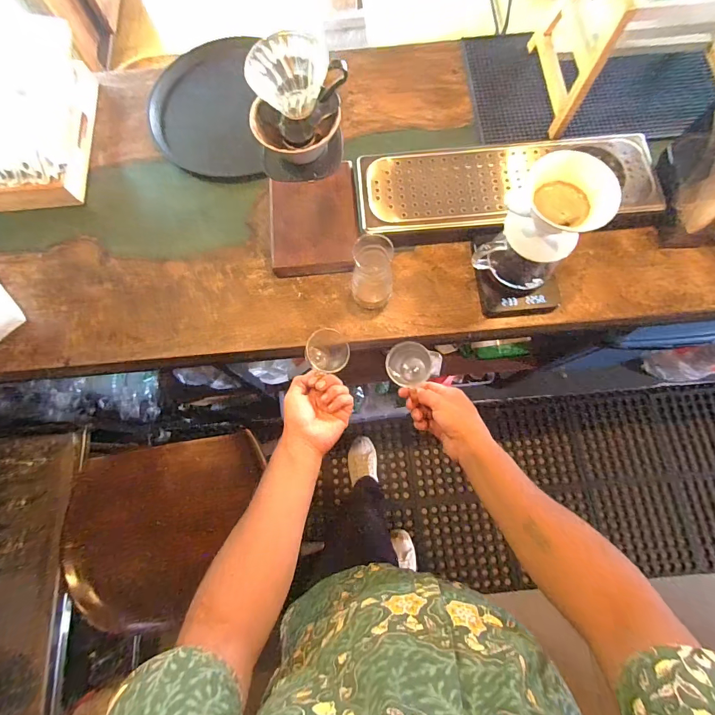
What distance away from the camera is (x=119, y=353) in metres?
0.663

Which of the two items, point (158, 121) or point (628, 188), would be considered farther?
point (158, 121)

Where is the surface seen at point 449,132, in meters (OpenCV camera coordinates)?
(0.187, -0.458, 0.767)

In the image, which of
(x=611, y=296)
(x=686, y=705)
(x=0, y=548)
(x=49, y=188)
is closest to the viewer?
(x=686, y=705)

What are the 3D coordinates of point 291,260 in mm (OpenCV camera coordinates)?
(-117, -172, 668)

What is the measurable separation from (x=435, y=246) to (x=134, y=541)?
0.878 metres

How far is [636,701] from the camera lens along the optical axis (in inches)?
11.34

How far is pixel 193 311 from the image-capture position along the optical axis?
2.270 ft

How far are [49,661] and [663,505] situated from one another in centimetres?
200.7

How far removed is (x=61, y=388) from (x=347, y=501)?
97.2cm

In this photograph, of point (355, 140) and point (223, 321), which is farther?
point (355, 140)

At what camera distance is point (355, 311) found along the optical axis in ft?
2.206

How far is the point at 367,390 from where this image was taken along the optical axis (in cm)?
123.8

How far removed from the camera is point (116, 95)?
0.814 metres

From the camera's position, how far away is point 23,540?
971mm

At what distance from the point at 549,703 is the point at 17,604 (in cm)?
124.2

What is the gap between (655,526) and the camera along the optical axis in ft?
4.714

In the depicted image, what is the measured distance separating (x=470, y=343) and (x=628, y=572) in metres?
0.722

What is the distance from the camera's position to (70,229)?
2.481 ft

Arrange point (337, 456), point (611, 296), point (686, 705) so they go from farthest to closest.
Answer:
point (337, 456) → point (611, 296) → point (686, 705)

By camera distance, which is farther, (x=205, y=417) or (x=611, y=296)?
(x=205, y=417)

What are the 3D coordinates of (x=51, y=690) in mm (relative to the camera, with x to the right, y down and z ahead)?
(-751, 817, 927)

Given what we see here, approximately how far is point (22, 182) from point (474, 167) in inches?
34.14
